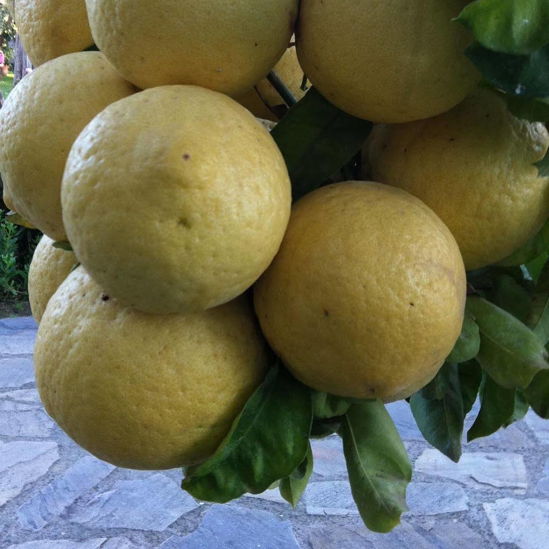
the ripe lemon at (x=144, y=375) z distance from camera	395 mm
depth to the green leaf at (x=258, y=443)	402 mm
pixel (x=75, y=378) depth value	403 mm
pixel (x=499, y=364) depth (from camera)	429 mm
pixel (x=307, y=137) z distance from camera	441 mm
